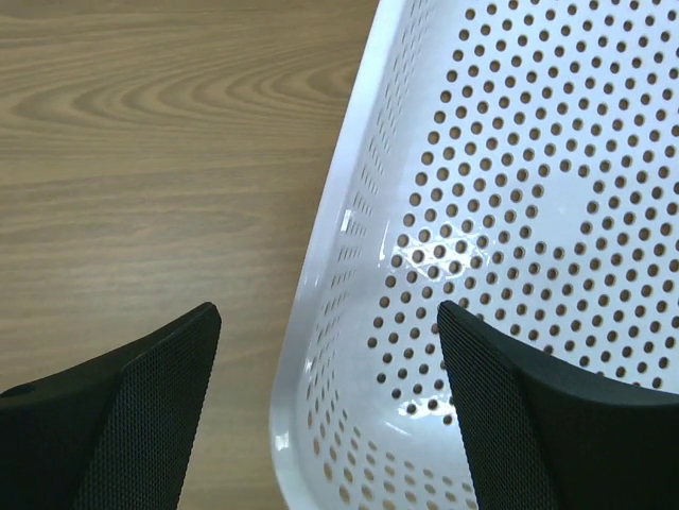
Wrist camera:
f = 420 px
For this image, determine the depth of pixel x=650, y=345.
Roughly 235 millimeters from the viewpoint.
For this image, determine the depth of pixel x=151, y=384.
Roughly 100 millimeters from the viewpoint.
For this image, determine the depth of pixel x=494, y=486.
Roughly 98 millimeters from the viewpoint.
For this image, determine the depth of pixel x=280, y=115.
Roughly 239 millimeters from the viewpoint.
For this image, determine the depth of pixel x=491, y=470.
Roughly 100 millimeters from the viewpoint.
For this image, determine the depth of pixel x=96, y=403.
Roughly 78 millimeters from the viewpoint.
